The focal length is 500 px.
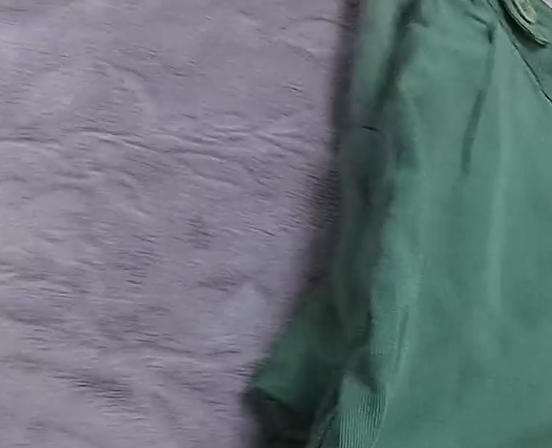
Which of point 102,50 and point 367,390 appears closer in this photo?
point 367,390

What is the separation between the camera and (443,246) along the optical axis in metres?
0.150

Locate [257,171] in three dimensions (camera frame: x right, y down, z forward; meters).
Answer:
(-0.006, -0.017, 0.161)

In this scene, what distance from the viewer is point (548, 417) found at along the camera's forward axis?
160mm

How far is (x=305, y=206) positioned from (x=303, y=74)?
5.2 cm

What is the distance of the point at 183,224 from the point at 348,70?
9.0 cm

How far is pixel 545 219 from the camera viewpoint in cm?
18.6

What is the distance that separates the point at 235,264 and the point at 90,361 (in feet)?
0.168

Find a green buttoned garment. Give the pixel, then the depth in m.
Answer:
(549, 290), 0.178 m

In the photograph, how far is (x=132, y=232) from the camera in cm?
14.1

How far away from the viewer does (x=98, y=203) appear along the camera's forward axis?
140mm

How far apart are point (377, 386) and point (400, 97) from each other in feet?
0.291

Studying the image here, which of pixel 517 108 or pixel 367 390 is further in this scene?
pixel 517 108

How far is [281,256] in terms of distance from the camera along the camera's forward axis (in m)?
0.154

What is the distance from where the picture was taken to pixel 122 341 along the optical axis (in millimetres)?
131

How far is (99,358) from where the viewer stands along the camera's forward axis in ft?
0.418

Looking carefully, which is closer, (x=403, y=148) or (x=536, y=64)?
(x=403, y=148)

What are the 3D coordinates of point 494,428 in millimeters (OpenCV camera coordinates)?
(77, 65, 149)
